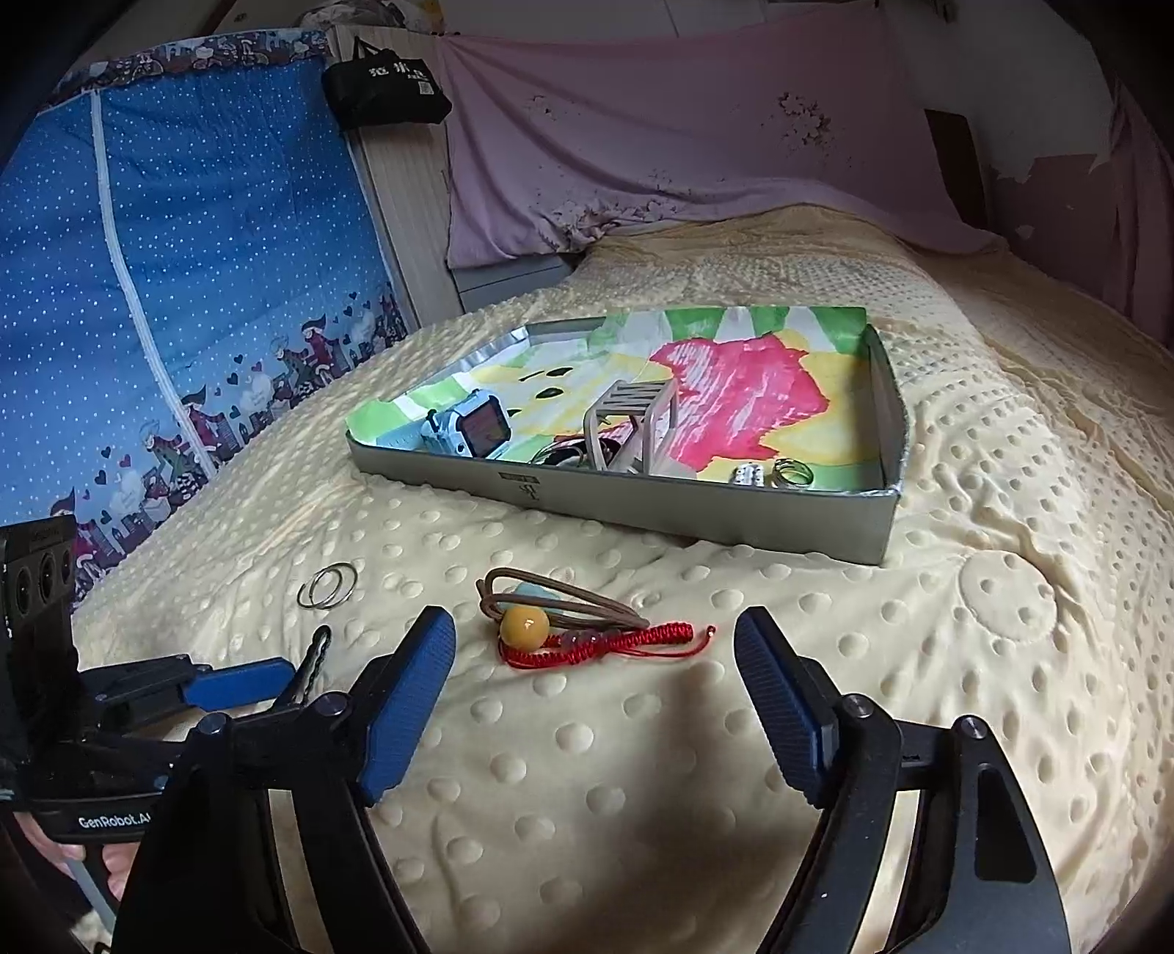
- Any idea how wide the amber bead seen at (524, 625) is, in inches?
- Around 0.7 in
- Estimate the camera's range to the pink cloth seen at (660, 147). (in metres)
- Around 1.151 m
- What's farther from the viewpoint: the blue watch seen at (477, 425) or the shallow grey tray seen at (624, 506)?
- The blue watch
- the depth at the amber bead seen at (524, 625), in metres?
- Around 0.154 m
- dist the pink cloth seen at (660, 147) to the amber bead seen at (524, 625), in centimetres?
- Around 157.7 cm
